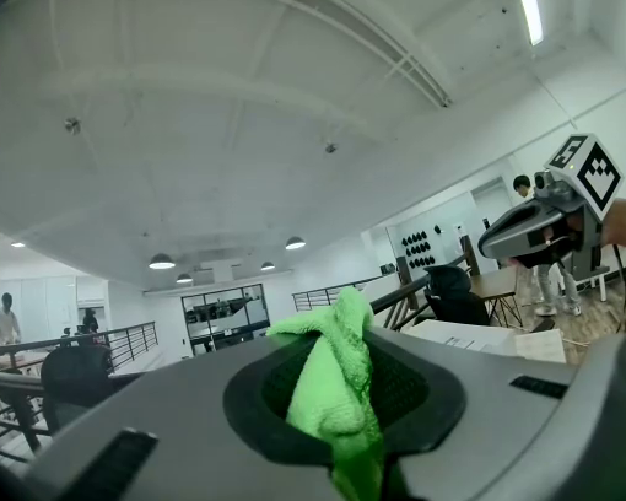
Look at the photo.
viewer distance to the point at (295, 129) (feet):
8.9
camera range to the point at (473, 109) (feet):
5.9
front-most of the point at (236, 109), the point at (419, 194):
point at (236, 109)
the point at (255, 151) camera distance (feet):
9.9
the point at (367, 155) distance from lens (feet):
11.9
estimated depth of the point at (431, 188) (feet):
8.9
